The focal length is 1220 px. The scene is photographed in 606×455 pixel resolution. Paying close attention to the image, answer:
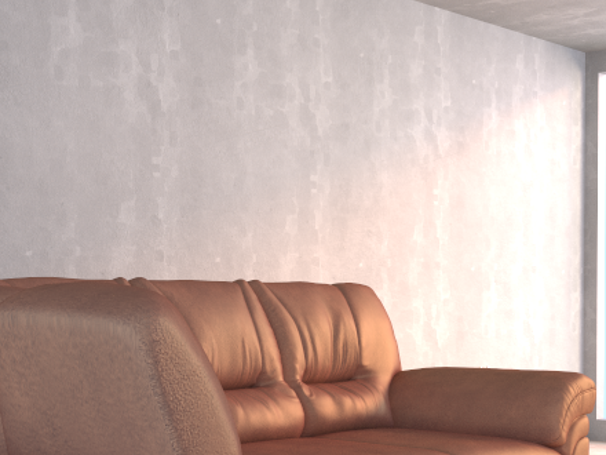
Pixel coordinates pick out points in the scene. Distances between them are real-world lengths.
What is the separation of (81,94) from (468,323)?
9.86 feet

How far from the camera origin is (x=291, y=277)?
5.76 meters

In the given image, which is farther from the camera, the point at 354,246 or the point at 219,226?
the point at 354,246

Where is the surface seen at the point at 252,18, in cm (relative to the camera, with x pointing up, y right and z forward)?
(94, -23, 562)

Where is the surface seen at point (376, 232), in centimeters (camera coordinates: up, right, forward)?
(-3, 37, 631)

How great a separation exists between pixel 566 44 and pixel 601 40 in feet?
0.69

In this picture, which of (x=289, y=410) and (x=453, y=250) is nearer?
(x=289, y=410)

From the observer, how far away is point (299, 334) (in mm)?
4187

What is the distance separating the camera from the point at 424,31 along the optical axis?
670 centimetres

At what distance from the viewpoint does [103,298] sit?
4.07ft

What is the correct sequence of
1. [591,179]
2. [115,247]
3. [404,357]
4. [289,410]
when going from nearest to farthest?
[289,410], [115,247], [404,357], [591,179]

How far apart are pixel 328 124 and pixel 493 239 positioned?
1.62 metres

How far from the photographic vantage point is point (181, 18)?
5.25m

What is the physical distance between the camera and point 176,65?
5.22 meters

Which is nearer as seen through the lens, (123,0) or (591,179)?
(123,0)

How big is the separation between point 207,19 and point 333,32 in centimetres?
90

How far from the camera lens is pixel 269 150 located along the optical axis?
5.67 meters

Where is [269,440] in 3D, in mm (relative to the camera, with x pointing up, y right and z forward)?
(-668, -105, 3814)

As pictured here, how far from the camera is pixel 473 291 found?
276 inches

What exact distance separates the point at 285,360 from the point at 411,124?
8.94 feet

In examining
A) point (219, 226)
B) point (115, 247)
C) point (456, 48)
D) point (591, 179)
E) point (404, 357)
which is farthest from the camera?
point (591, 179)

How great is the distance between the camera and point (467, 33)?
7.03 metres

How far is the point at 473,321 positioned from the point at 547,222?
1.03 metres
